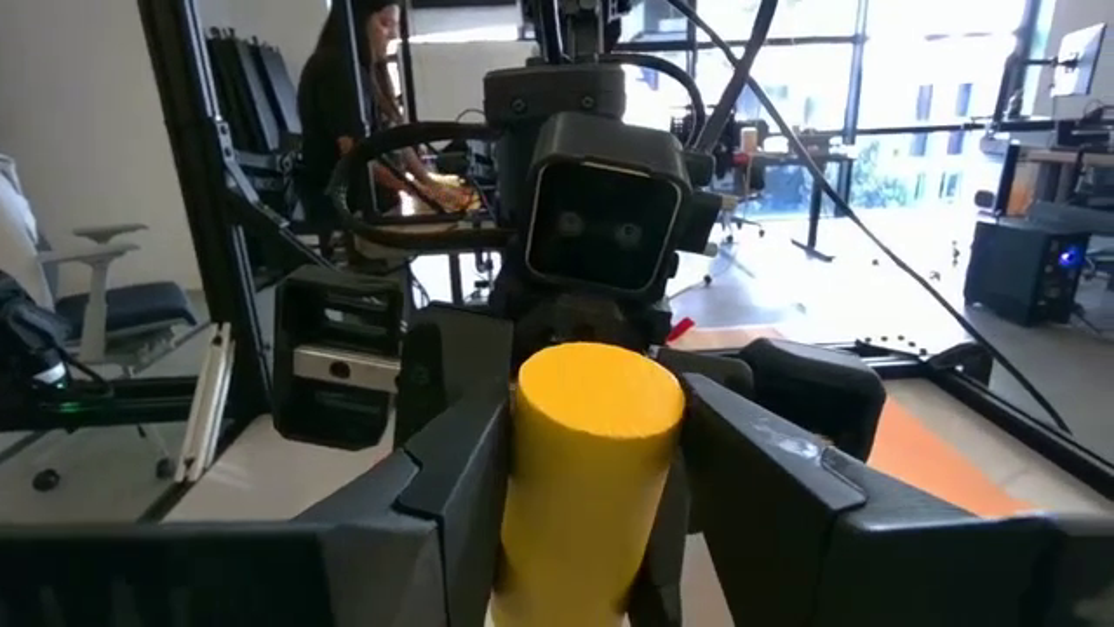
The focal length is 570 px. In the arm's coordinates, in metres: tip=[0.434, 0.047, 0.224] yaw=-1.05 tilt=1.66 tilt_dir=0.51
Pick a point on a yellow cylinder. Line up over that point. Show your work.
Yellow cylinder: pixel (597, 397)
Spot straight below the gripper: (608, 404)
Offset right in the image ≈ -0.003 m
Offset up in the image ≈ -0.018 m
Image right, in the arm's axes = (cos(yaw), sin(yaw)) = (cos(-1.05), sin(-1.05)) = (0.498, -0.867)
Image up, in the arm's axes = (-sin(yaw), cos(yaw)) = (0.867, 0.498)
Move = offset right · image right + offset up · image up = -0.003 · (0.498, -0.867) + (-0.018) · (0.867, 0.498) = (-0.017, -0.006) m
Target = tip + move = (0.434, 0.047) + (-0.017, -0.006) = (0.417, 0.041) m
Distance to move = √((-0.017)² + (-0.006)²) = 0.018 m
Lined up before the move (within 0.02 m)? 0.018 < 0.02, so yes
